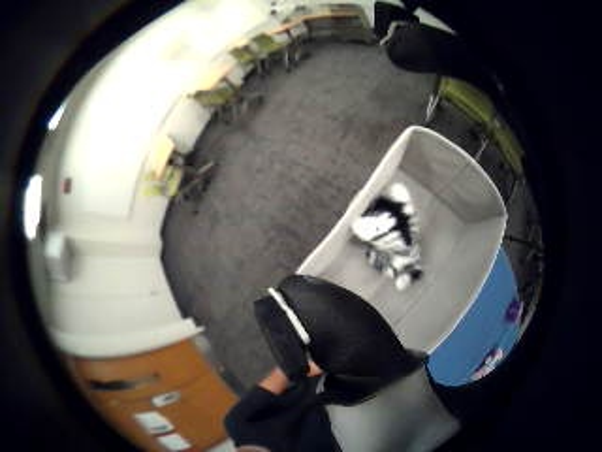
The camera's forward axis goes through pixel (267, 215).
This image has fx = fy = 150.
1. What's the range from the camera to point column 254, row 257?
150.5 centimetres.
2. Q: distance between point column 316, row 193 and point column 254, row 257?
89.2 centimetres or so.
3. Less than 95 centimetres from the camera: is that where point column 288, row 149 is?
No.
